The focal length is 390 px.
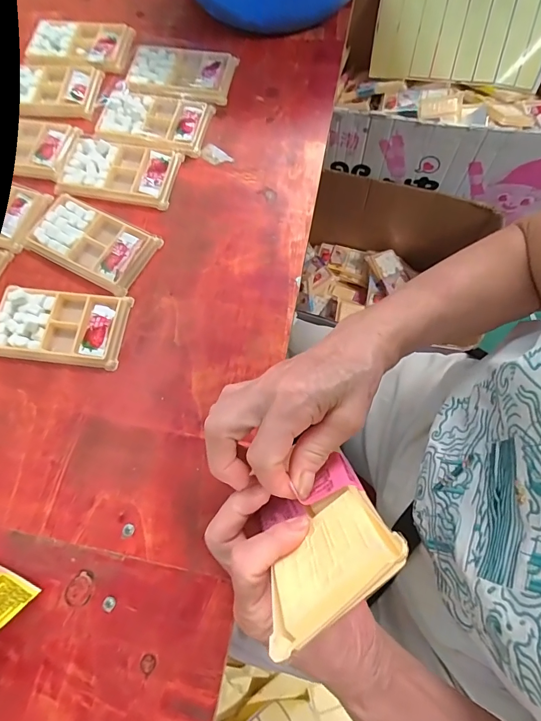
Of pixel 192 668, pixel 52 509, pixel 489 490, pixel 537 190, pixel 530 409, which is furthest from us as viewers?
pixel 537 190

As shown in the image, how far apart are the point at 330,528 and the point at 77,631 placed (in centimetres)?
26.2

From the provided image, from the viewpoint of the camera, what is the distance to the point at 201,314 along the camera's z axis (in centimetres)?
41.2

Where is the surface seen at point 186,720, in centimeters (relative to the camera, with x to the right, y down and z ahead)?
(-6.5, 27.9, 30.5)

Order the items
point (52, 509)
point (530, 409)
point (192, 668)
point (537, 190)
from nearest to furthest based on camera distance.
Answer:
point (530, 409) < point (192, 668) < point (52, 509) < point (537, 190)

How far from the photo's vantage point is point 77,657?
322 mm

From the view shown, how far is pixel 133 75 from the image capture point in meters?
0.504

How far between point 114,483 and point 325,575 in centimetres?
24.3

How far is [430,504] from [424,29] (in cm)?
101.9

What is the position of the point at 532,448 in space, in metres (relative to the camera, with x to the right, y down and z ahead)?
(0.147, 0.049, 0.221)

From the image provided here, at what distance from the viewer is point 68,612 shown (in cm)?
33.2

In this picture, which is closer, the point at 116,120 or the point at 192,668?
the point at 192,668

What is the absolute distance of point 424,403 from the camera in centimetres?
48.0

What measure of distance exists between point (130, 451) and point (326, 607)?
25.0cm

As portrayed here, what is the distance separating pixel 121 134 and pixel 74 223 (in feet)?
0.422

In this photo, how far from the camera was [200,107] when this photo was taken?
1.605ft

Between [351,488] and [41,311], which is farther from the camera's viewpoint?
[41,311]

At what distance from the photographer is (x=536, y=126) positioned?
2.415 feet

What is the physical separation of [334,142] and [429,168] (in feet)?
0.575

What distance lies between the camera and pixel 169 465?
36.5cm

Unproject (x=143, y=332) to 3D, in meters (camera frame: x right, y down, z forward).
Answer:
(-0.130, -0.029, 0.407)

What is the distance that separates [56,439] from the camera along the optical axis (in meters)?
0.375

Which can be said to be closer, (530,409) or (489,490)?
(530,409)
